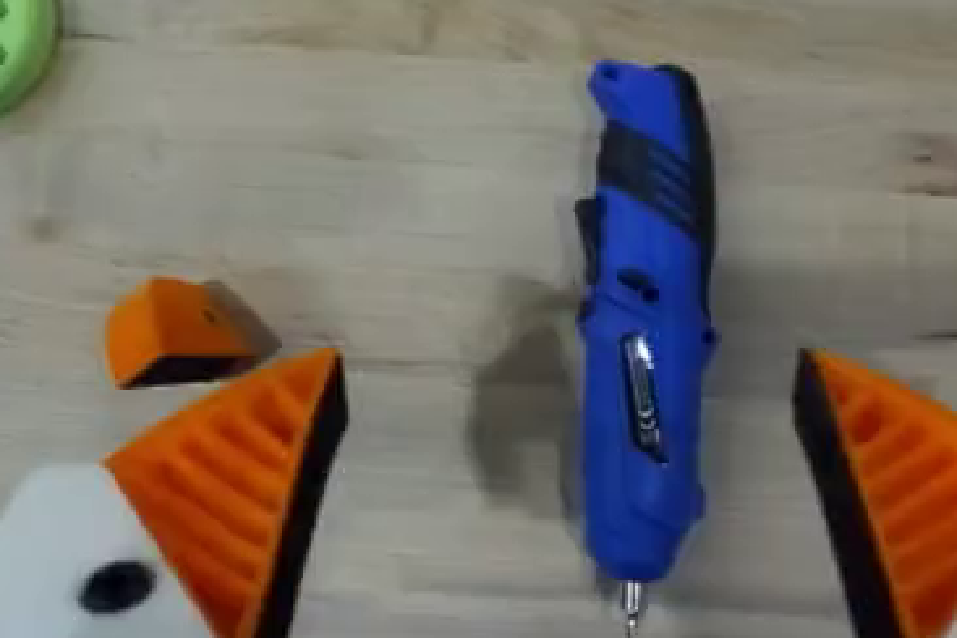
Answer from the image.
How much is the width of the blue screwdriver?
about 2.0 inches
Camera distance of the blue screwdriver?
about 14.6 inches
How much does the blue screwdriver measure along its longest side?
about 8.9 inches
